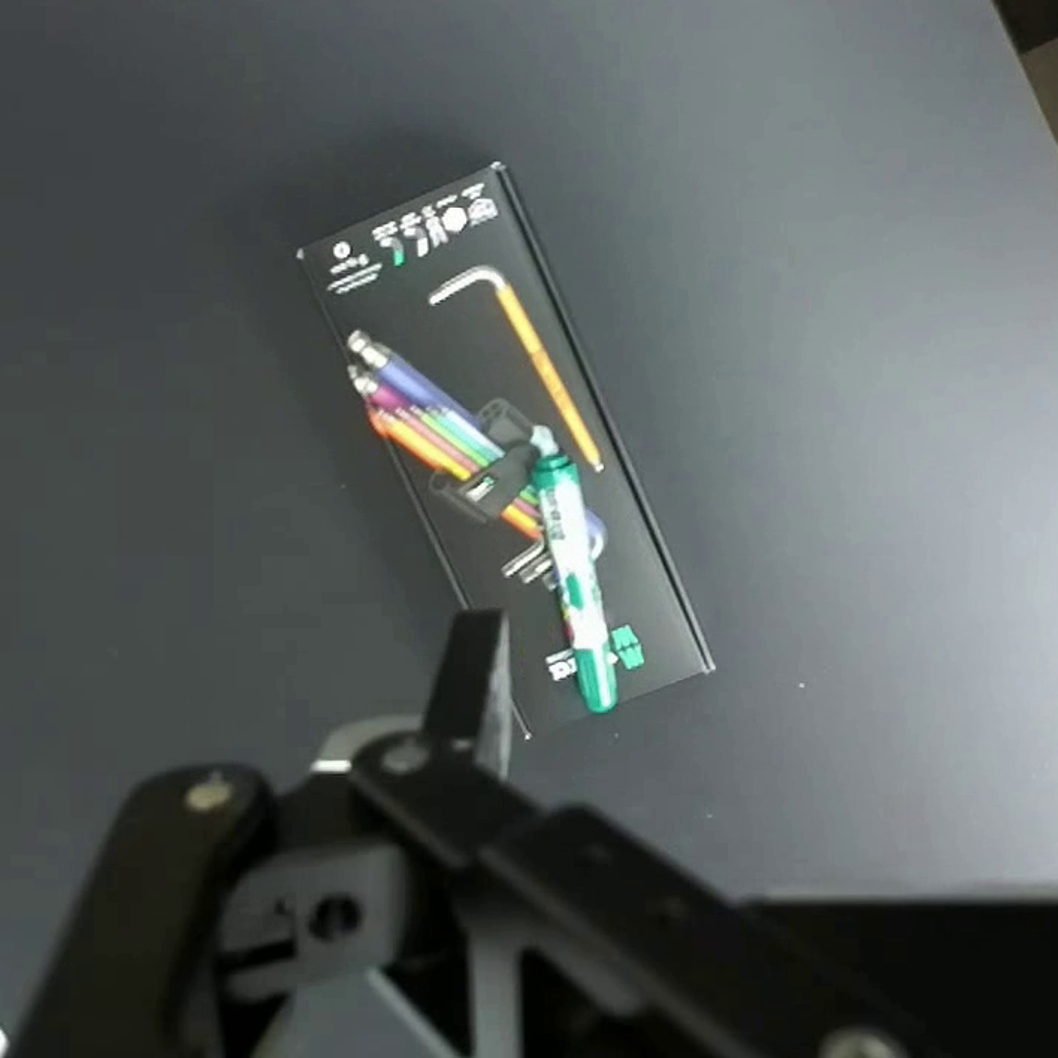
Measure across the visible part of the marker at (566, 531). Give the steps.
True span ≈ 13.1 cm
Edges: (543, 425), (607, 710)
Apparent span = sqrt((607 - 543)^2 + (710 - 425)^2) = 292 px
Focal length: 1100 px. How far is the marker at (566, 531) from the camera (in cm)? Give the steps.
Depth = focal length * true span / apparent span = 1100 * 13.1 / 292 = 49.3 cm
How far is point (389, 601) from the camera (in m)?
0.535
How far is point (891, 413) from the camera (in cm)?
50.6
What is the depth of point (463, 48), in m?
0.470
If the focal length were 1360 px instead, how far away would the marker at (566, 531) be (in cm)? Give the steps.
Depth = focal length * true span / apparent span = 1360 * 13.1 / 292 = 61.0 cm
